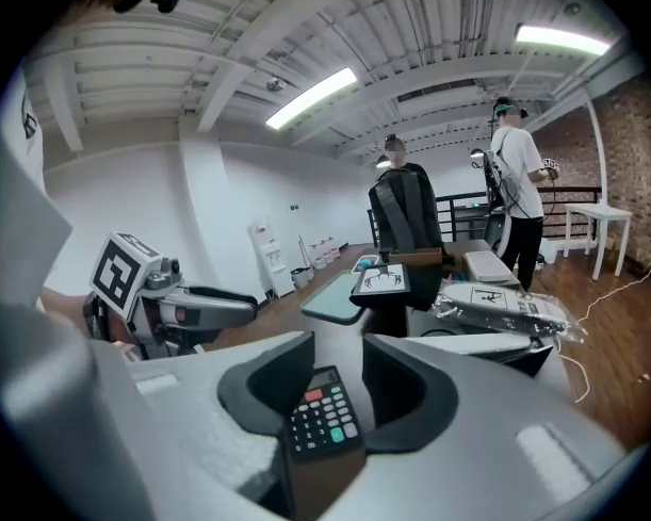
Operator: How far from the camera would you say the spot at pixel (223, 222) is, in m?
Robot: 1.88 meters.
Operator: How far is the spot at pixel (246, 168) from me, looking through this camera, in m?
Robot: 2.27 meters.
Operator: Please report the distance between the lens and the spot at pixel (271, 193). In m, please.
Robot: 2.66 meters.
